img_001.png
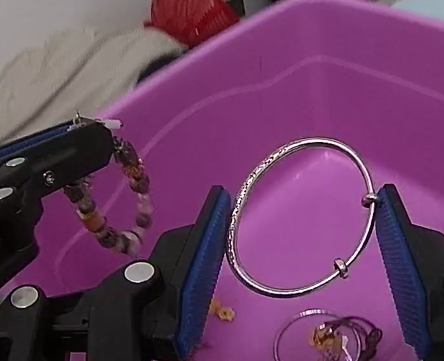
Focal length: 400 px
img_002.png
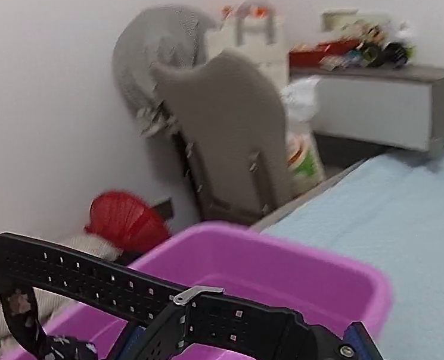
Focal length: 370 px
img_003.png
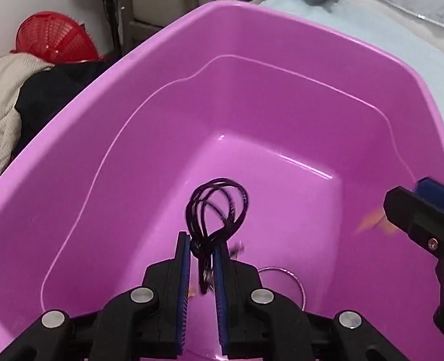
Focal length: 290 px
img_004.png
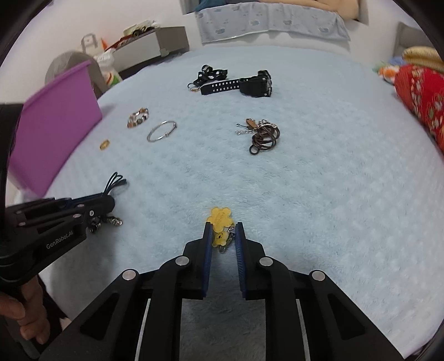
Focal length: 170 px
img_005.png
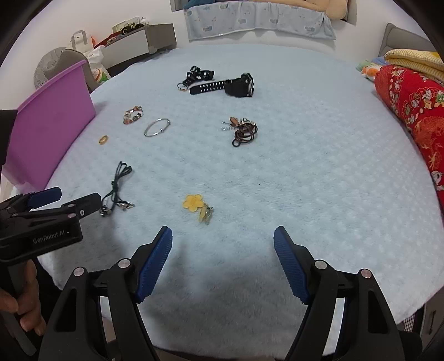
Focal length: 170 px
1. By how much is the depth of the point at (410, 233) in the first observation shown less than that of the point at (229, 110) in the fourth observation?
147 millimetres
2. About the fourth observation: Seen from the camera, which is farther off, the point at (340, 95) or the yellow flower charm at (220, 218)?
The point at (340, 95)
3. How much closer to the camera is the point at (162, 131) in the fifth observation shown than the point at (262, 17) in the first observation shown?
78 millimetres
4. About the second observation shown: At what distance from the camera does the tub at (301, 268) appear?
Roughly 366 millimetres
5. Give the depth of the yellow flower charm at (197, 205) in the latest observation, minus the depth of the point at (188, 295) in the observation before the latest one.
104 millimetres
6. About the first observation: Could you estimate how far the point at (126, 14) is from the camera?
Roughly 1206 millimetres
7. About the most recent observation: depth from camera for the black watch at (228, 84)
Roughly 294 millimetres
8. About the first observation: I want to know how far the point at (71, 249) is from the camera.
Roughly 293 millimetres
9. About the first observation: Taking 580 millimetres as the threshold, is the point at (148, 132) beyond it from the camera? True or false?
False
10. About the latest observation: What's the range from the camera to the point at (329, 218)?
Roughly 148 millimetres
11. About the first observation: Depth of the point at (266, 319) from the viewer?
Roughly 342 millimetres
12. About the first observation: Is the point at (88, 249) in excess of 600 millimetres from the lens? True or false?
False
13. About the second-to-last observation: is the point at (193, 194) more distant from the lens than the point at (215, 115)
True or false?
False
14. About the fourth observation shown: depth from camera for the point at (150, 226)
Roughly 136 millimetres
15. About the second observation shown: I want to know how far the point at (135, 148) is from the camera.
Roughly 1444 millimetres
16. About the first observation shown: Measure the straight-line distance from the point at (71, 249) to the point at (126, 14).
Roughly 1107 millimetres
